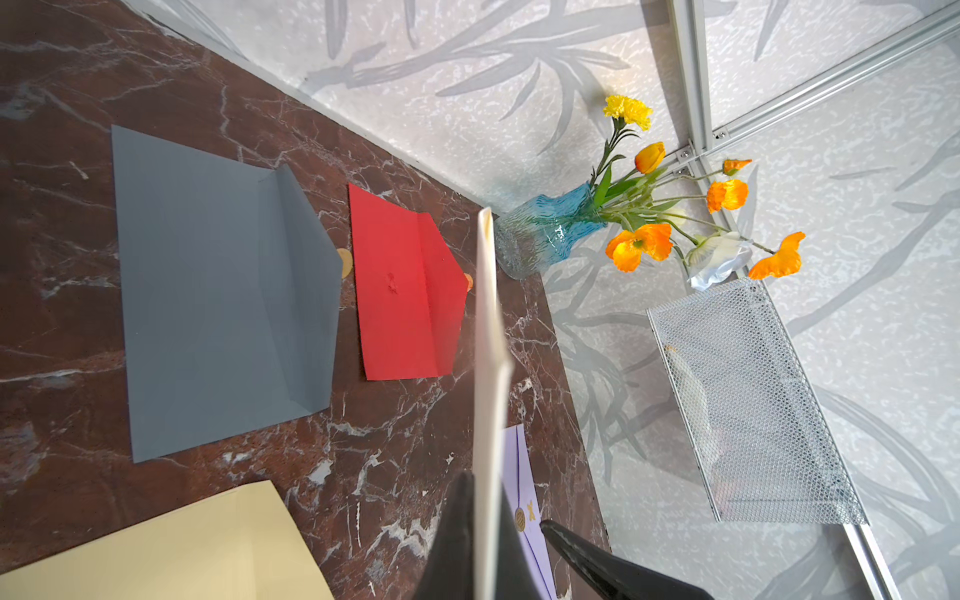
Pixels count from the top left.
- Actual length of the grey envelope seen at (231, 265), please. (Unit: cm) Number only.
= 21.8
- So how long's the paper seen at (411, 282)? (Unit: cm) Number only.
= 21.7
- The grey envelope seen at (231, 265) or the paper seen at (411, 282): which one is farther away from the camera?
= paper
